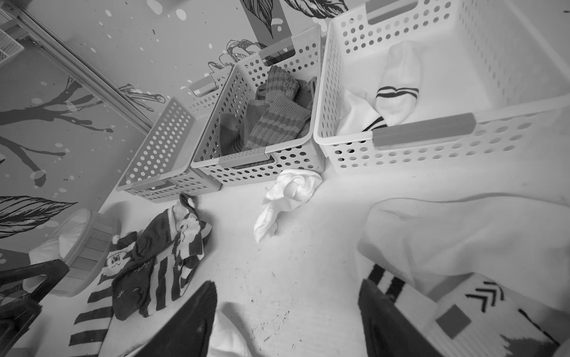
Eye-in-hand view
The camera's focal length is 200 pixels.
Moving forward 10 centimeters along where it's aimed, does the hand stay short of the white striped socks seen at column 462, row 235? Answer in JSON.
{"value": false}

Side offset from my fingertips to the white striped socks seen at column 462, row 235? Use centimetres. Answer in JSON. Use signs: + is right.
{"right_cm": 16.5}

